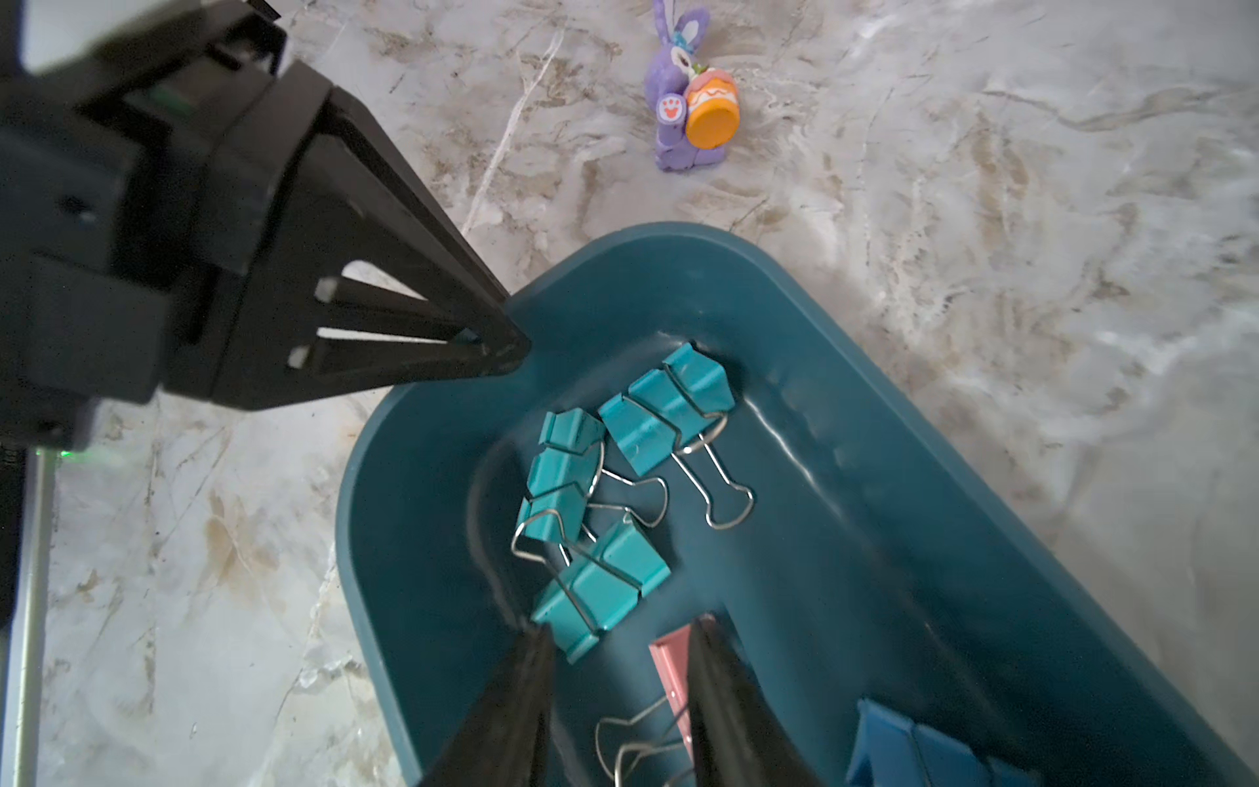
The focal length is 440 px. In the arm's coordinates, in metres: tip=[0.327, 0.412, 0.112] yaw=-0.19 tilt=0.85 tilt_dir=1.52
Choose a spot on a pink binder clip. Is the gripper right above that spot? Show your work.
Pink binder clip: pixel (671, 654)
Spot straight below the gripper: (657, 613)
Offset right in the picture ≈ 0.005 m
Offset up in the picture ≈ -0.011 m
Picture right, in the arm's axes = (cos(yaw), sin(yaw)) = (cos(-0.19), sin(-0.19)) = (0.982, -0.189)
Picture up, in the arm's axes = (-sin(yaw), cos(yaw)) = (0.189, 0.982)
Move = offset right * picture right + offset up * picture up = 0.005 * (0.982, -0.189) + (-0.011) * (0.189, 0.982) = (0.003, -0.012) m
Target = tip + move = (0.327, 0.412) + (0.003, -0.012) = (0.330, 0.400) m
Distance to move = sqrt(0.003^2 + (-0.012)^2) = 0.012 m
Lined up (within 0.02 m)? 0.012 < 0.02, so yes
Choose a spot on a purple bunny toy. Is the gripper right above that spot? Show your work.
Purple bunny toy: pixel (687, 109)
Spot straight below the gripper: (657, 613)
Offset right in the picture ≈ 0.022 m
Offset up in the picture ≈ 0.204 m
Picture right, in the arm's axes = (cos(yaw), sin(yaw)) = (cos(-0.19), sin(-0.19)) = (0.982, -0.189)
Picture up, in the arm's axes = (-sin(yaw), cos(yaw)) = (0.189, 0.982)
Move = offset right * picture right + offset up * picture up = 0.022 * (0.982, -0.189) + 0.204 * (0.189, 0.982) = (0.060, 0.196) m
Target = tip + move = (0.327, 0.412) + (0.060, 0.196) = (0.387, 0.608) m
Distance to move = sqrt(0.060^2 + 0.196^2) = 0.205 m
Lined up (within 0.02 m)? 0.205 >= 0.02, so no
